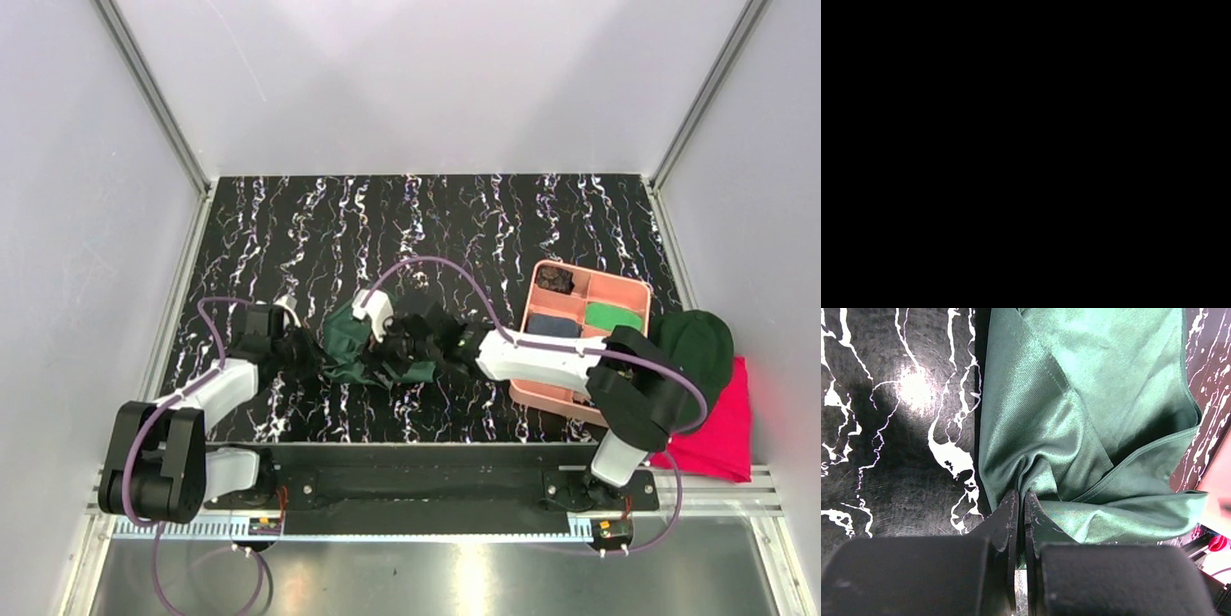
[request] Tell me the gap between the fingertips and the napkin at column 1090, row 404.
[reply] About 0.08 metres.
